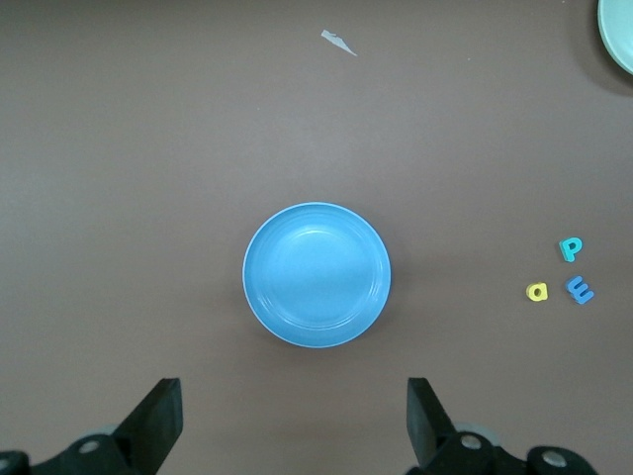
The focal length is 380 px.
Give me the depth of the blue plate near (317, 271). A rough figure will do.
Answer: Approximately 53 centimeters.
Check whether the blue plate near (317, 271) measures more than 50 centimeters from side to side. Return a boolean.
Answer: false
